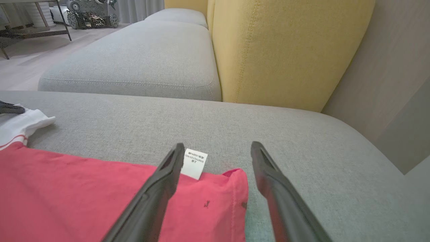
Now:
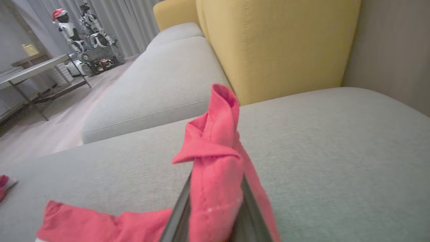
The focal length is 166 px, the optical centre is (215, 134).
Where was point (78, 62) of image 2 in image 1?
[66, 8]
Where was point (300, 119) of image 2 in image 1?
[279, 130]
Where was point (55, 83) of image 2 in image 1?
[31, 22]
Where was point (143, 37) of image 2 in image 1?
[145, 8]
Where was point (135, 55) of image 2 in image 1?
[130, 23]
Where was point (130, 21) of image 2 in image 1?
out of view
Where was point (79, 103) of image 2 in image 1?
[52, 52]
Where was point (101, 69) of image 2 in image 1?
[89, 25]
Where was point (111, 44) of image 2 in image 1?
[109, 3]
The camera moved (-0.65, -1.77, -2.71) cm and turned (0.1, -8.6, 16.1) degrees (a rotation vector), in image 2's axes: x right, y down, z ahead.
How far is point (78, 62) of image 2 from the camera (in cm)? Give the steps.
Match in image 1: (66, 8)
Lens distortion: too large to triangulate
Depth by eye ≈ 267.1 cm
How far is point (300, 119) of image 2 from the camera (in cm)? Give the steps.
Match in image 1: (279, 130)
Lens distortion: small
Corrected for the turn = (279, 130) rotated by (-0.1, 8.6, -16.1) degrees = (305, 107)
Parallax in y = 107 - 119 = -12 px
Pixels from centre = 107 - 134 = -27 px
Depth = (focal length * move down - pixels from centre * move ahead) / parallax = (166 * (-1.77) - (-27) * (-2.71)) / (-12) = (-293.82 - 73.17) / (-12) = -366.99 / (-12) = 30.6 cm
